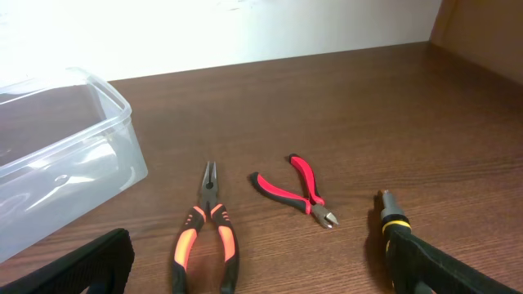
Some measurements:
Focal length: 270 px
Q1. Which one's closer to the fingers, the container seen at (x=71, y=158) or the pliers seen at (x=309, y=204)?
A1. The pliers

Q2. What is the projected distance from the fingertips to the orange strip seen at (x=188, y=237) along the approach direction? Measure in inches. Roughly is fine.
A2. 5 inches

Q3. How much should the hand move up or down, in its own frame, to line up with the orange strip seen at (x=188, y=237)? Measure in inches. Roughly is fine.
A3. 4 inches down

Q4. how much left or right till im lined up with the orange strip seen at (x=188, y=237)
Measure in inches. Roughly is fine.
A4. 3 inches left

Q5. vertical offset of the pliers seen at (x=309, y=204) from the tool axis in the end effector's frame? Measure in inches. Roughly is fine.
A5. 4 inches down

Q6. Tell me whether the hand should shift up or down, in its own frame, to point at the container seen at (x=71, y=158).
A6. Down

